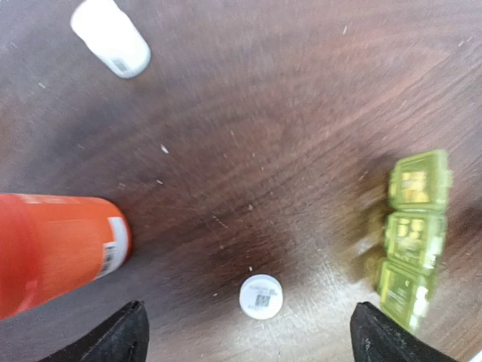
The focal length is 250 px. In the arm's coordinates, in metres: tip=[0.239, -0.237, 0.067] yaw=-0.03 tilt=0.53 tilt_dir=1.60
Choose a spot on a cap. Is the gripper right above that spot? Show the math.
Cap: pixel (261, 292)
Going straight down, the gripper lands at: (253, 288)
Gap right in the picture ~ 0.005 m
Gap up in the picture ~ -0.002 m
Picture right, in the arm's axes = (cos(yaw), sin(yaw)) = (cos(-0.03), sin(-0.03)) = (1.000, -0.030)
Picture up, in the arm's axes = (-sin(yaw), cos(yaw)) = (0.030, 1.000)
Move = gap right * picture right + gap up * picture up = 0.005 * (1.000, -0.030) + (-0.002) * (0.030, 1.000) = (0.005, -0.002) m
New position = tip + move = (0.239, -0.237) + (0.005, -0.002) = (0.244, -0.239) m
Distance to move = sqrt(0.005**2 + (-0.002)**2) = 0.005 m
Lined up (within 0.02 m)? 0.005 < 0.02, so yes
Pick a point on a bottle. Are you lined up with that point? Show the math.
Bottle: pixel (108, 32)
Going straight down, the gripper lands at: (253, 288)
Gap right in the picture ~ -0.085 m
Gap up in the picture ~ 0.147 m
Picture right, in the arm's axes = (cos(yaw), sin(yaw)) = (cos(-0.03), sin(-0.03)) = (1.000, -0.030)
Picture up, in the arm's axes = (-sin(yaw), cos(yaw)) = (0.030, 1.000)
Move = gap right * picture right + gap up * picture up = -0.085 * (1.000, -0.030) + 0.147 * (0.030, 1.000) = (-0.081, 0.150) m
New position = tip + move = (0.239, -0.237) + (-0.081, 0.150) = (0.158, -0.087) m
Distance to move = sqrt((-0.081)**2 + 0.150**2) = 0.170 m
Lined up (within 0.02 m)? 0.170 >= 0.02, so no
